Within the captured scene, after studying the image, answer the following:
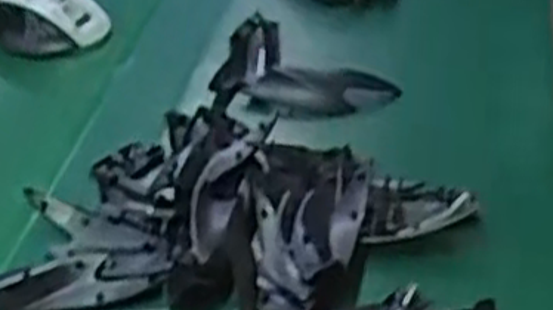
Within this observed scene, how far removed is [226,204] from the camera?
0.529 meters

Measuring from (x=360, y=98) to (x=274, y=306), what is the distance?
0.191m

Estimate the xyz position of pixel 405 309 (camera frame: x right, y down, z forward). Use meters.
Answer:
(0.061, 0.073, 0.468)

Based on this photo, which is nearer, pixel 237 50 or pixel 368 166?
pixel 368 166

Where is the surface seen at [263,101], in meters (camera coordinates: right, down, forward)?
(-0.008, -0.034, 0.633)

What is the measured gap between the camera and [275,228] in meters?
0.520

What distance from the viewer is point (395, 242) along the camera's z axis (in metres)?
0.514

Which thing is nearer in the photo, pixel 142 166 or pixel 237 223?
pixel 237 223

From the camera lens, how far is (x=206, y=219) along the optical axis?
0.517 metres

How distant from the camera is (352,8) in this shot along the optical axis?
735 mm

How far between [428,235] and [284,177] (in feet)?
0.298

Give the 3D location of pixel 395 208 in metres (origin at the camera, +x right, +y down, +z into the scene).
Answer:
(0.064, 0.029, 0.534)

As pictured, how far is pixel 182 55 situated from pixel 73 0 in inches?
3.52

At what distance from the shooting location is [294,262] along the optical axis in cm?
49.8

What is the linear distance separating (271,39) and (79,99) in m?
0.141

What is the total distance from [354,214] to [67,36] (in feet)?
0.903

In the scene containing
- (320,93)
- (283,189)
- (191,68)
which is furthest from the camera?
(191,68)

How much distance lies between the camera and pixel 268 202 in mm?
533

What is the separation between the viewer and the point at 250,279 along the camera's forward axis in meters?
0.498

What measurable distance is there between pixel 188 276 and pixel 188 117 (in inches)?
5.15

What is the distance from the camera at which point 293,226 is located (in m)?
0.507

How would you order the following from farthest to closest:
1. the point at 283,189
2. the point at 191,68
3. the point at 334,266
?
the point at 191,68 > the point at 283,189 > the point at 334,266

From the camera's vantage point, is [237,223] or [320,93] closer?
[237,223]
